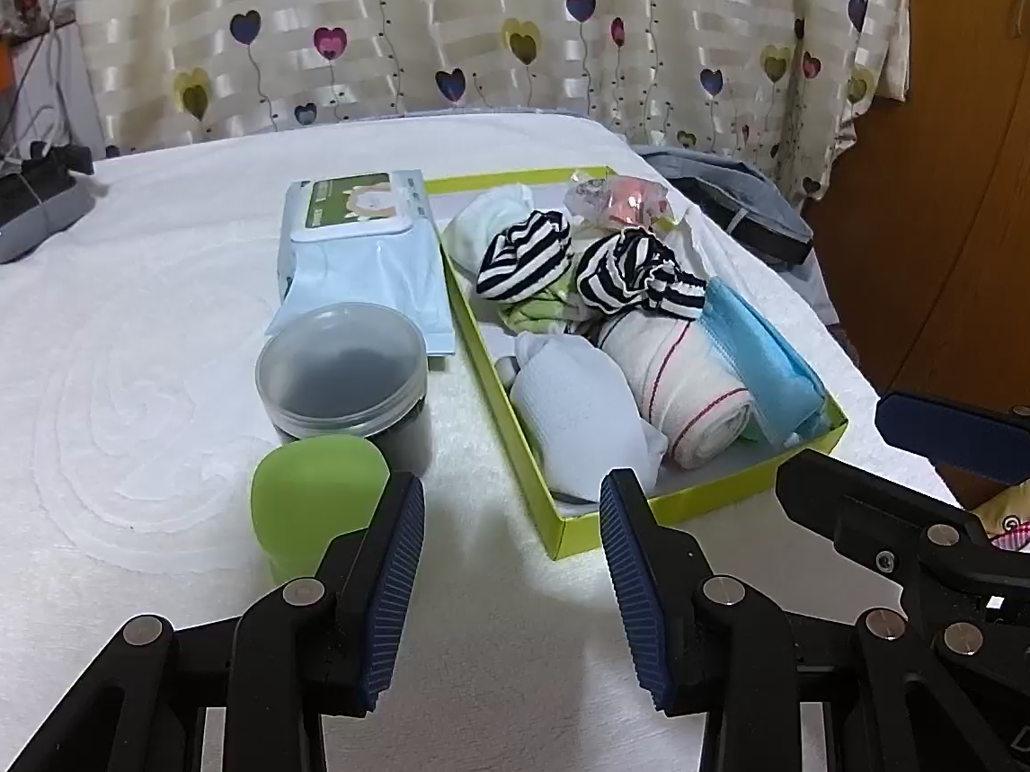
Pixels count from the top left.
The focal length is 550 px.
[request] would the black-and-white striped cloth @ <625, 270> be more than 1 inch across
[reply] yep
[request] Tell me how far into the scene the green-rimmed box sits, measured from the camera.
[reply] roughly 7.6 inches
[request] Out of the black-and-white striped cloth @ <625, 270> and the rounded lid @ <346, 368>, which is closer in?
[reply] the rounded lid
